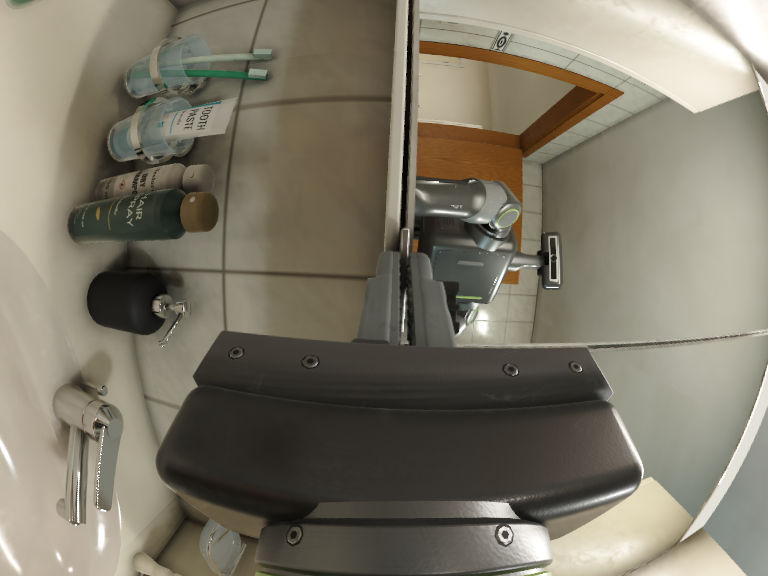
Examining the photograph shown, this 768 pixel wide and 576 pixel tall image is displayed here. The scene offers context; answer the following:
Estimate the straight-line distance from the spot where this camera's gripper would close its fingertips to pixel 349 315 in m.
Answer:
0.167

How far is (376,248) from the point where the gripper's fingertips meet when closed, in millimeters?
150

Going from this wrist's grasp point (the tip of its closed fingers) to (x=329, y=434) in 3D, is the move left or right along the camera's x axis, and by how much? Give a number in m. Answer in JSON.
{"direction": "left", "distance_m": 0.021}

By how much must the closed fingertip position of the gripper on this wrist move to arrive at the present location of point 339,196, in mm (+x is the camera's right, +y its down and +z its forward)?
(-57, -85, 140)

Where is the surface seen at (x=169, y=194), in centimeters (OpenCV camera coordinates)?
(-18.6, -8.1, 20.8)

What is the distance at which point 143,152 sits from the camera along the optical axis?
0.740 ft

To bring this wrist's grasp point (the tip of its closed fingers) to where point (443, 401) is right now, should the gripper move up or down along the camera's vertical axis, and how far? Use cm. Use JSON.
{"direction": "down", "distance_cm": 3.6}

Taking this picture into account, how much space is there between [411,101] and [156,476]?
2.014ft

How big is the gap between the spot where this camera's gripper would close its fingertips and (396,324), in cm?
6.2

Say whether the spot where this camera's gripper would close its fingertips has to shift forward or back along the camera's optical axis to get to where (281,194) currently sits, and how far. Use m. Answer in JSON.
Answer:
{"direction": "forward", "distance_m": 0.140}

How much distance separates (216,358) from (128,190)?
0.317m

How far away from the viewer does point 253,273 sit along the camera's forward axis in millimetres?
316

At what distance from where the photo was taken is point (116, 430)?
0.203 metres

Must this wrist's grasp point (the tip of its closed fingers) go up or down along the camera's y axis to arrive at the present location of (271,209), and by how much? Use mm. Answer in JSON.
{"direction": "up", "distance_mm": 75}

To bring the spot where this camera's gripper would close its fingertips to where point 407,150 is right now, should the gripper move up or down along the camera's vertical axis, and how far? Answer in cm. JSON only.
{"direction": "up", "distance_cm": 7.7}

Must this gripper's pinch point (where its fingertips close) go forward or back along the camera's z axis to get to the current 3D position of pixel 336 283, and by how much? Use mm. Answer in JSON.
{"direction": "forward", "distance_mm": 152}

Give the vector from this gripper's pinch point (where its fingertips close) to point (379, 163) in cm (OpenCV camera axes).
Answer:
(-1.5, -11.9, 13.4)

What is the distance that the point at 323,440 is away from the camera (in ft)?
0.172

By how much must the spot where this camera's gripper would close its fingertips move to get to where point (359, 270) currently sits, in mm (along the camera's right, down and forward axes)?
(-36, -7, 149)

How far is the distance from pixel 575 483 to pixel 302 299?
30.4cm
